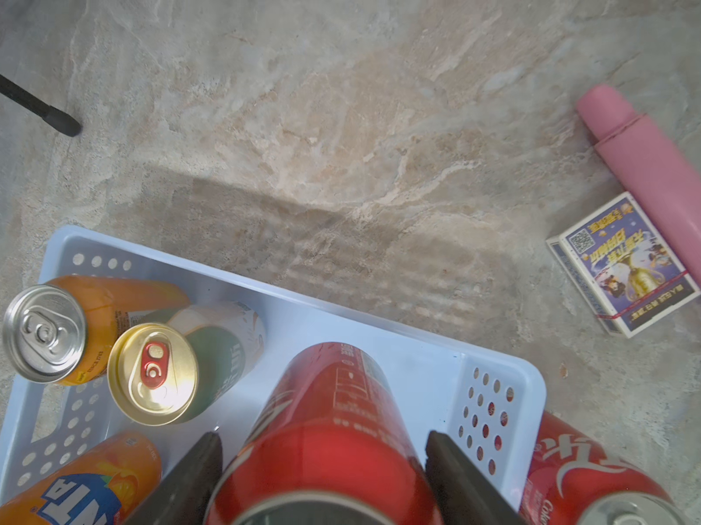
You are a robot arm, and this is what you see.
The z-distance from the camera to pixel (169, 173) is 28.5 centimetres.
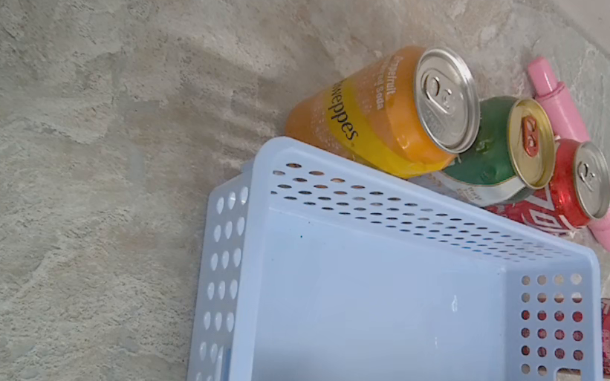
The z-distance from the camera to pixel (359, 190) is 28.1 centimetres.
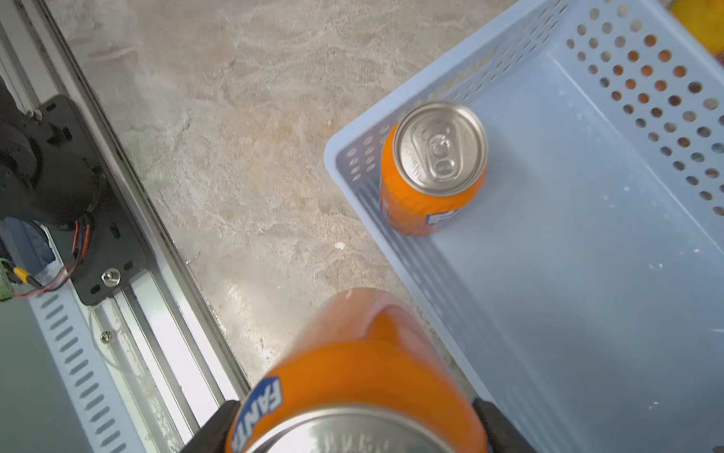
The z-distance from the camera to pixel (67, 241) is 30.7 centimetres.
